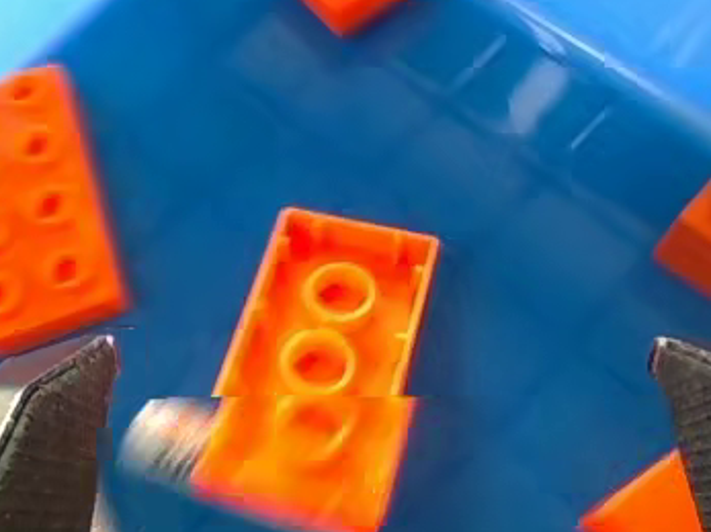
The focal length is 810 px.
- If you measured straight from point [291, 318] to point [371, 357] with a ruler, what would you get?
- Straight line: 17 millimeters.
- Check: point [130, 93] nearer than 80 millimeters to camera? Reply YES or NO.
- NO
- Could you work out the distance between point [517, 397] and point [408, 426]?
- Looks like 21 millimeters.
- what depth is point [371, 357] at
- 148 millimeters from the camera.
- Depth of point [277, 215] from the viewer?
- 167 millimeters, roughly.
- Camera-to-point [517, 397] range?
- 151 millimeters, roughly.
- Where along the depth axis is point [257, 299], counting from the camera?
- I'd estimate 148 millimeters.
